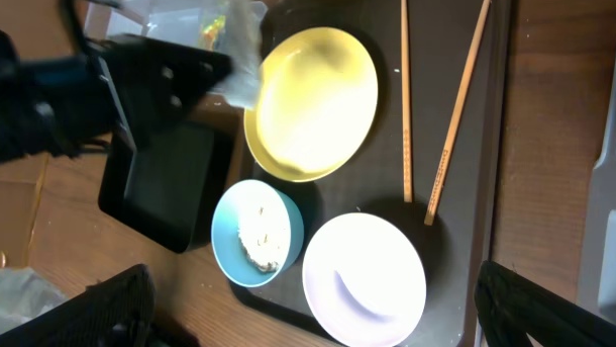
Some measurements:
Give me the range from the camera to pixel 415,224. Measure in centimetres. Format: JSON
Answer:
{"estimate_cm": 31.8}
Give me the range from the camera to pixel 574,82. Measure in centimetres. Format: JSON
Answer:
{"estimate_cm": 26.5}
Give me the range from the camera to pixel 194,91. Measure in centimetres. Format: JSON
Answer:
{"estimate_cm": 22.9}
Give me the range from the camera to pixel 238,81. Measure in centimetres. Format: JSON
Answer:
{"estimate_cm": 26.9}
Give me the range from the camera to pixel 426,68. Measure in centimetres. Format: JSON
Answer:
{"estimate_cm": 32.9}
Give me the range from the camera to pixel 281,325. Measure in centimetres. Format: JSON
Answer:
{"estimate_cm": 38.8}
